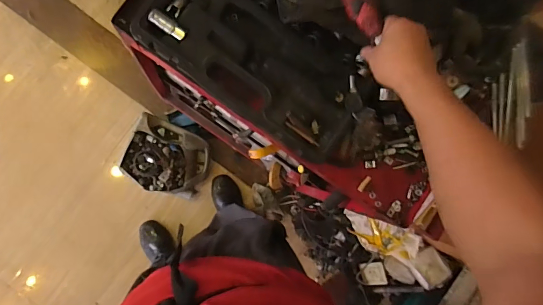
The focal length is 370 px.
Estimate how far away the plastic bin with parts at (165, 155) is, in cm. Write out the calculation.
Opposite edges: (129, 142), (206, 179)
True size ≈ 31.1 cm
Size in the image = √((206 − 129)² + (179 − 142)²) = 85 px
Depth = focal length × true size ÷ size in the image = 370 × 31.1 ÷ 85 = 135.4 cm
